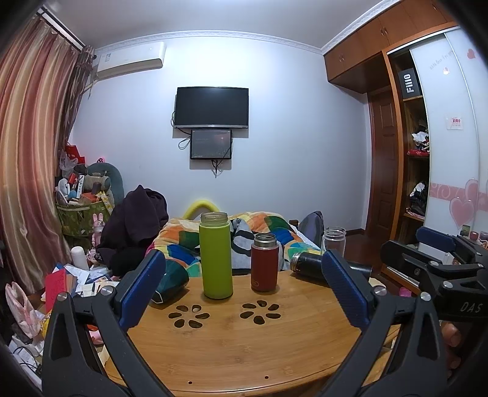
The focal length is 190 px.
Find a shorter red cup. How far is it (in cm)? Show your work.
Pixel: (264, 263)
Endpoints: (251, 262), (279, 262)
Size in pixels = 279 − 251 = 28 px
Real size ≈ 6.1 cm
Depth = focal length × real size ÷ size in pixels = 190 × 6.1 ÷ 28 = 41.4 cm
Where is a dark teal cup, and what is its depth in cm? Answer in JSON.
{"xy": [171, 279], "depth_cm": 33.6}
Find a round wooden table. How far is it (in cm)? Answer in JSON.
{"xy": [244, 342], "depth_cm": 23.1}
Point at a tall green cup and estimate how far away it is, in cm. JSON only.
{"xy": [215, 256], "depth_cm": 35.1}
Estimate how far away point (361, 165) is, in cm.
221.9
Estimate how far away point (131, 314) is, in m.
0.063
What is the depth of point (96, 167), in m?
1.509
